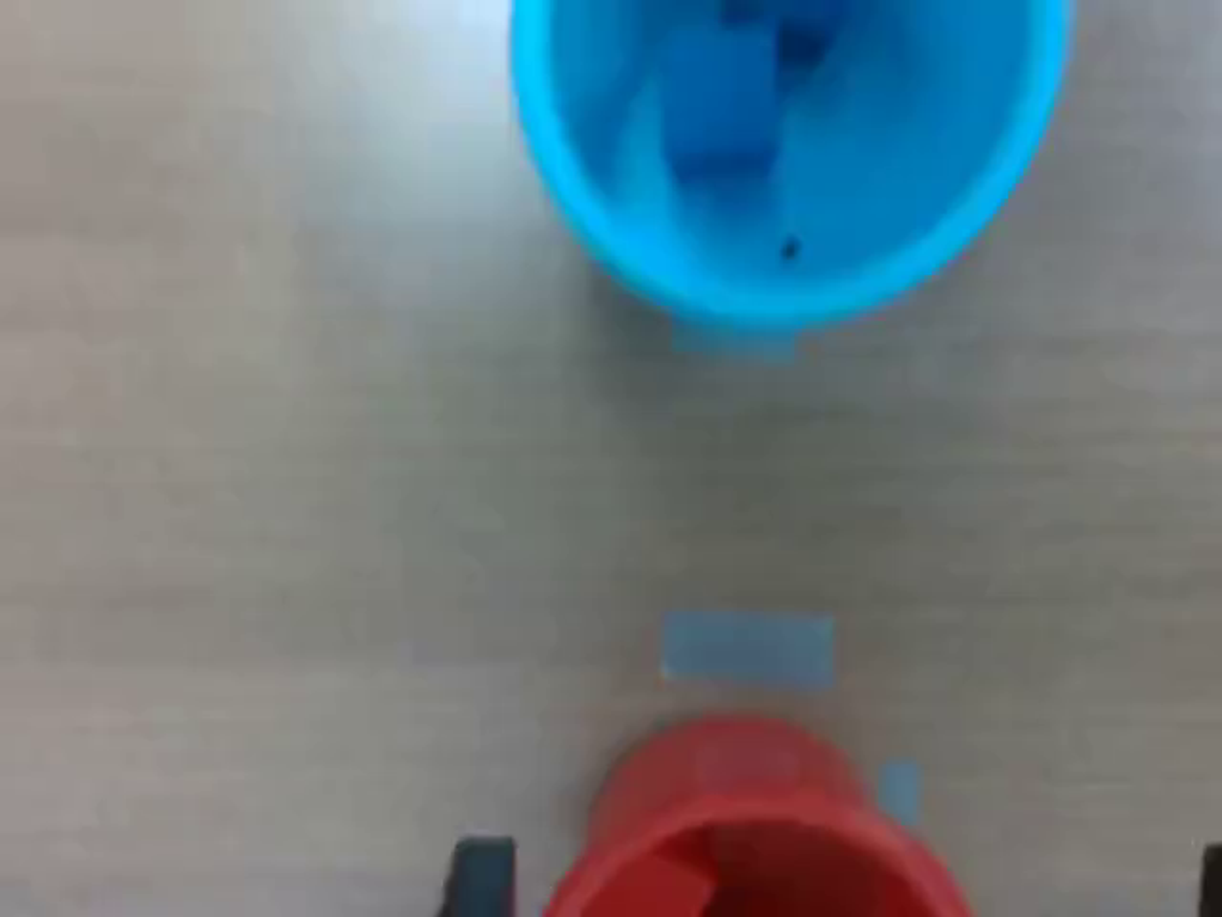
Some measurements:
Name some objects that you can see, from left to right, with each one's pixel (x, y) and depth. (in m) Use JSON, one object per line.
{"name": "red cup", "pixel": [718, 816], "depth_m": 0.230}
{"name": "blue cube", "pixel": [720, 102], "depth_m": 0.253}
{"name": "blue tape strip", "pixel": [736, 646], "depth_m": 0.300}
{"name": "blue tape strip", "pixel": [900, 782], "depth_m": 0.305}
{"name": "blue bowl", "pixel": [915, 121], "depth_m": 0.273}

